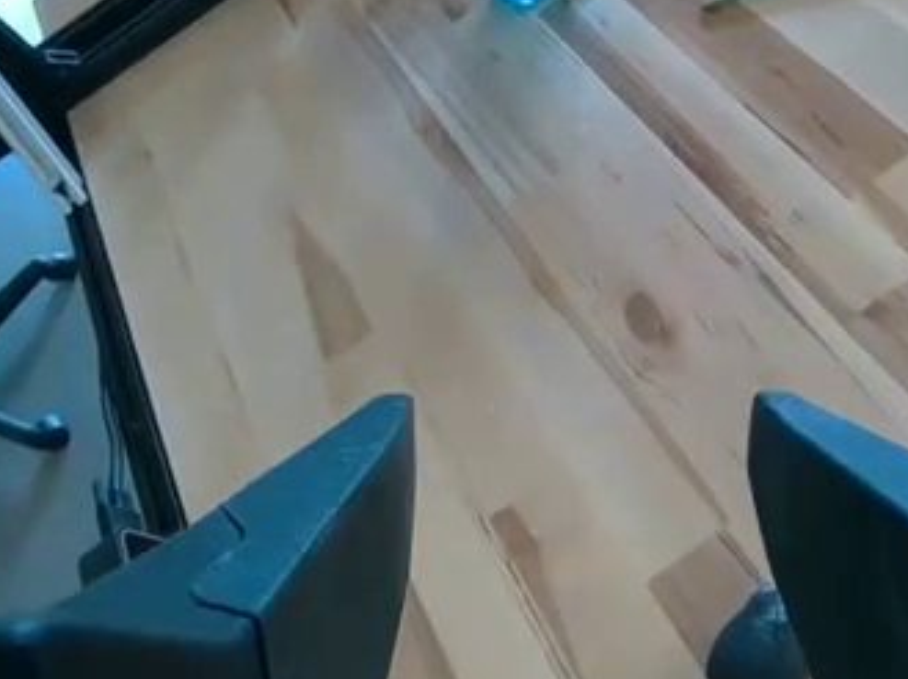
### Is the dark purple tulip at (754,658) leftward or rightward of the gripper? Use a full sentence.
Relative to my fingers, the dark purple tulip at (754,658) is on my right.

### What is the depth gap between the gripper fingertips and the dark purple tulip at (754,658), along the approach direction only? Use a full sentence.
Only counting the approach direction, the dark purple tulip at (754,658) is forward of the fingertip plane by 0.153m.

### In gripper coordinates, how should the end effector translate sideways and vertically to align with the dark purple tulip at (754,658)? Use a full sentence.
It's 0.075m to the right and 0.182m down in the gripper's frame.

